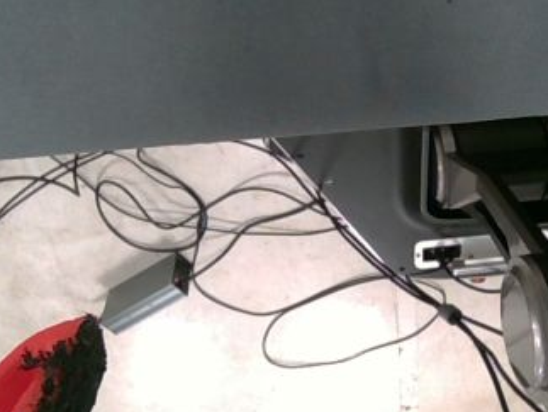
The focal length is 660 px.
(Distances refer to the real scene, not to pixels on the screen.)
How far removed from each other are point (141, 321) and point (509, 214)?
1.067 meters

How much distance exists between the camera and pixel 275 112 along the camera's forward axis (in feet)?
0.695

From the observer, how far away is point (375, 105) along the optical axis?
21.1cm

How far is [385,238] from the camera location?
0.969m

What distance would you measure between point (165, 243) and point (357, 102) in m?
1.224

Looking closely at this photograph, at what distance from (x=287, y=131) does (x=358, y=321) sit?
136.4cm

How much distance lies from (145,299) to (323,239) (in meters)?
0.389

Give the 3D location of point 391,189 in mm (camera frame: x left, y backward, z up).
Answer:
(-165, -915, 24)

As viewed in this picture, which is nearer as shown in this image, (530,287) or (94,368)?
(94,368)

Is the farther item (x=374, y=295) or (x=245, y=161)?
(x=374, y=295)

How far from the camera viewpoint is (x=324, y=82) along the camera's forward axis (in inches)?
8.09

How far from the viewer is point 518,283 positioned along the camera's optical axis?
53.4 centimetres

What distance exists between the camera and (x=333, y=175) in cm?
91.1

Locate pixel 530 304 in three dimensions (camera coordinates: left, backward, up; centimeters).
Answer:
(-20.2, -50.7, -7.8)

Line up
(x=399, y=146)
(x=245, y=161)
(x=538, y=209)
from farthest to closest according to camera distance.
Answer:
(x=245, y=161)
(x=399, y=146)
(x=538, y=209)

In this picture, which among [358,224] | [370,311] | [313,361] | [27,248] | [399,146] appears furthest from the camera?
[313,361]

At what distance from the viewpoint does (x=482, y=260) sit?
3.240 ft

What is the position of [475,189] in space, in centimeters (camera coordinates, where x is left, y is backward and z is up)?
(-24.2, -77.4, 2.0)

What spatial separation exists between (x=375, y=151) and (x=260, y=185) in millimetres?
456

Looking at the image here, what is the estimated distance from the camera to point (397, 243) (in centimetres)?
97.5

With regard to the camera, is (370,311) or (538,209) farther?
(370,311)

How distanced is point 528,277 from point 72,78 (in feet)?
1.369

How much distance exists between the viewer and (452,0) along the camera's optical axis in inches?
7.45
